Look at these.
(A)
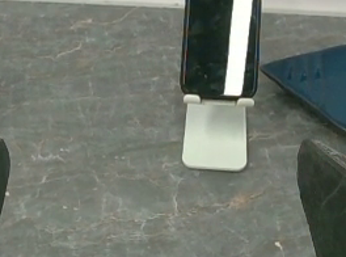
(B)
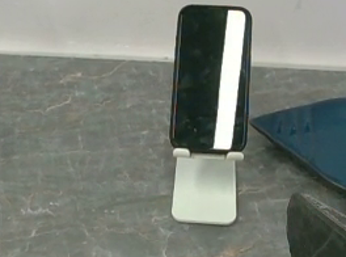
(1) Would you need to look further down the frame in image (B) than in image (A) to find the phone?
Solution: yes
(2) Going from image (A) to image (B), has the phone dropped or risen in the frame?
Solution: dropped
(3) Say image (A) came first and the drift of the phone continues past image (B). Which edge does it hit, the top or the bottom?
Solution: the bottom
